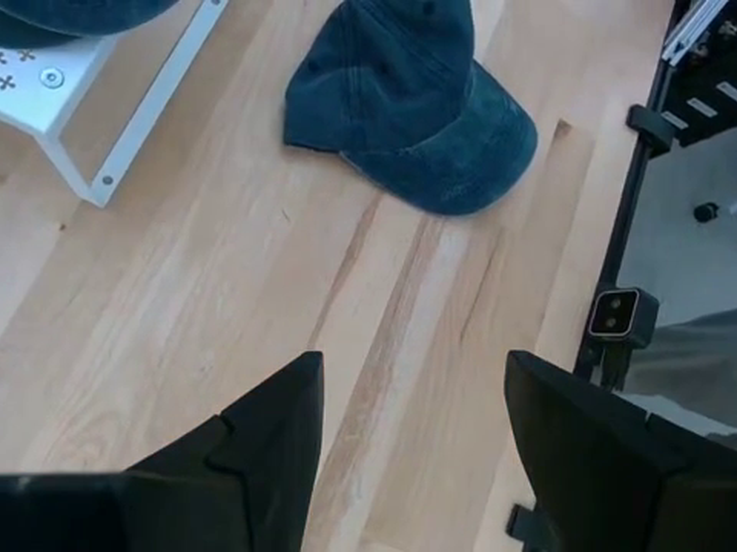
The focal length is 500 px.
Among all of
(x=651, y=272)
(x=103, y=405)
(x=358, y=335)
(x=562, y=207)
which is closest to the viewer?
(x=103, y=405)

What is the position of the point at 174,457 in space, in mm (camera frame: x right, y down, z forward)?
(-24, 23, 62)

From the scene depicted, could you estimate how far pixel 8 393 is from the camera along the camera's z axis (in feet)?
1.034

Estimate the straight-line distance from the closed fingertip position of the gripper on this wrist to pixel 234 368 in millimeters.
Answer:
276

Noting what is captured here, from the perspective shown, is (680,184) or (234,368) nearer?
(234,368)

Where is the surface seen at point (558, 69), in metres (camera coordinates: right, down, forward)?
(0.190, -0.207, 0.498)

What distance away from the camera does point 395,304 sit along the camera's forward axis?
15.95 inches

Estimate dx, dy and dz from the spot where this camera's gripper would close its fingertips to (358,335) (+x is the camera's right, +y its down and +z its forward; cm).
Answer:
(-1.7, 2.6, 28.2)

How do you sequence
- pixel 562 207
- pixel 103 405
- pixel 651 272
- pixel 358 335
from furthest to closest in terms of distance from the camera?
1. pixel 651 272
2. pixel 562 207
3. pixel 358 335
4. pixel 103 405

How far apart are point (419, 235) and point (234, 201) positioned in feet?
0.504

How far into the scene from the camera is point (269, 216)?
1.266ft

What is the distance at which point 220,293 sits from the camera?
36.6cm

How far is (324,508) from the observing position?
363 mm

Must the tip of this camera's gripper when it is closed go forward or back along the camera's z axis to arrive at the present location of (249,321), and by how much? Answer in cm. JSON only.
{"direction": "forward", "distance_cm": 25.9}

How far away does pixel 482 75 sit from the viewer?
418mm

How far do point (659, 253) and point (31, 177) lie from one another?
1727 millimetres

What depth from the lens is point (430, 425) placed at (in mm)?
397

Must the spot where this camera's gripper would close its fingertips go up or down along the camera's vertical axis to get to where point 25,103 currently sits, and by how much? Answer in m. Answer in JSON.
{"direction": "up", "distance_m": 0.098}

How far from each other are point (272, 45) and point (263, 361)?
0.257 meters

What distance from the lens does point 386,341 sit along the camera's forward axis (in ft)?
1.305

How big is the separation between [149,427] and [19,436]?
3.06 inches

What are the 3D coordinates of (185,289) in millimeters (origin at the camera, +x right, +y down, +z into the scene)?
(-133, 9, 359)

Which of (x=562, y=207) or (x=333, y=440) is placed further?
(x=562, y=207)

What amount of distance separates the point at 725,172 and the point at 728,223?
0.187 meters

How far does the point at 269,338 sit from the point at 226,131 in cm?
16.4

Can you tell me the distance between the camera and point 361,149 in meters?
0.395

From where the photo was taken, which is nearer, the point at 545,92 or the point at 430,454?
the point at 430,454
